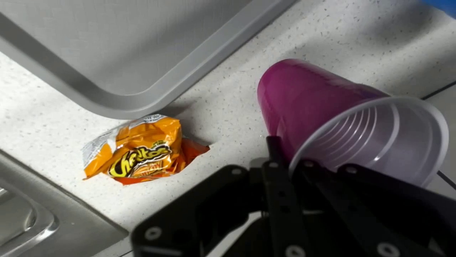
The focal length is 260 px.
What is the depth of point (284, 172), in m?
0.112
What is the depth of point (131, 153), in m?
0.250
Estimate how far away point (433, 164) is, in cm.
14.9
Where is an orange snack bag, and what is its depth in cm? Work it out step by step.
Position in the image: (141, 152)
Edges: (84, 163), (187, 138)
Apparent span = √((187 − 84)² + (163 − 138)²) = 106 px
Physical span ≈ 10.3 cm
Distance = focal length × physical span ÷ apparent span = 260 × 10.3 ÷ 106 = 25.3 cm
